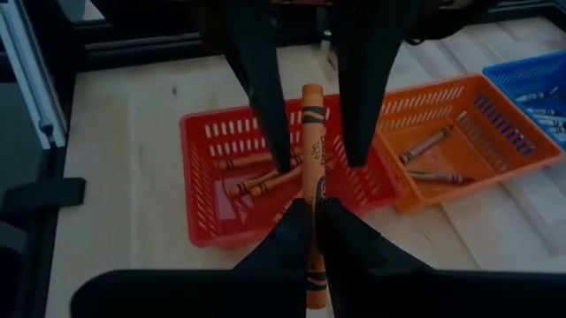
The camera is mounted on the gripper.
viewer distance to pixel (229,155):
27.2 centimeters.
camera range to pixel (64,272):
21.5 centimeters.
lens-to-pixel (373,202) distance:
20.8 centimeters.
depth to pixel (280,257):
6.3 centimeters.
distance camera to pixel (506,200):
28.1 centimeters.
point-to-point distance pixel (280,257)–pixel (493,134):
31.7 centimeters.
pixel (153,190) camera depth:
25.8 centimeters.
